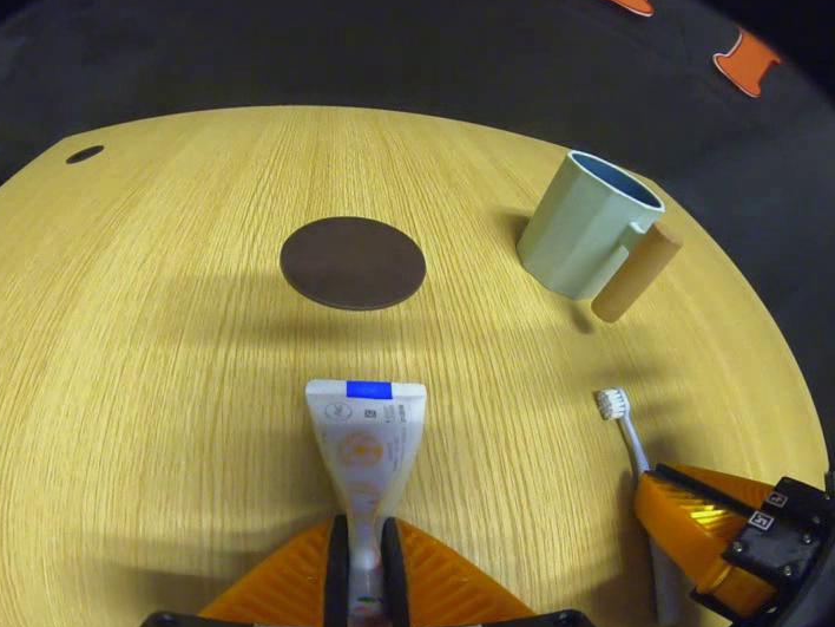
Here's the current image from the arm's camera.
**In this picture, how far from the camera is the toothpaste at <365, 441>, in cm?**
14.2 cm, roughly.

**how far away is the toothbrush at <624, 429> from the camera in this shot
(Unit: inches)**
Somewhere near 7.7 in.

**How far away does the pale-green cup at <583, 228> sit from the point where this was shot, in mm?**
203 mm or so.

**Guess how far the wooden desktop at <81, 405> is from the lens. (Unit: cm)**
Estimated at 16.4 cm.

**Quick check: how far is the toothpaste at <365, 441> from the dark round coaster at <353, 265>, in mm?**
Roughly 145 mm.

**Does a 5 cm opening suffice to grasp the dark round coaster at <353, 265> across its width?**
No

